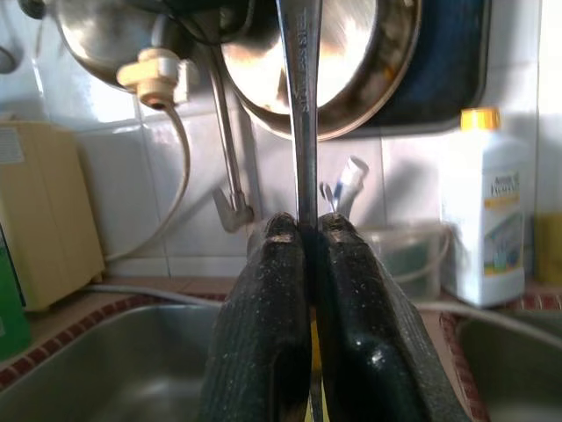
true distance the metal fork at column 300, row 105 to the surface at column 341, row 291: 46 millimeters
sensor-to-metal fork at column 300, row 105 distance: 85 millimeters
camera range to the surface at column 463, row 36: 392 millimeters
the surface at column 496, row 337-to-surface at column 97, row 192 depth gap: 228 millimeters
